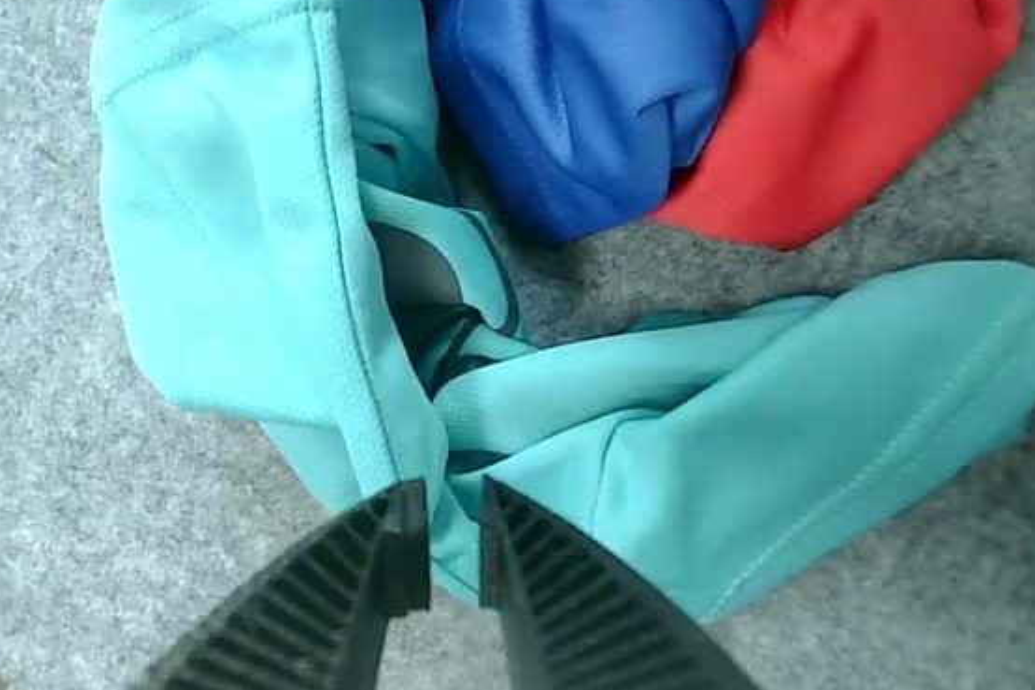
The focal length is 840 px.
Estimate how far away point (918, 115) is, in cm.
17.4
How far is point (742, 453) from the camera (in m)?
0.183
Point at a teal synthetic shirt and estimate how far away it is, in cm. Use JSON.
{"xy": [311, 294], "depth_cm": 16.4}
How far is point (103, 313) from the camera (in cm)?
26.0
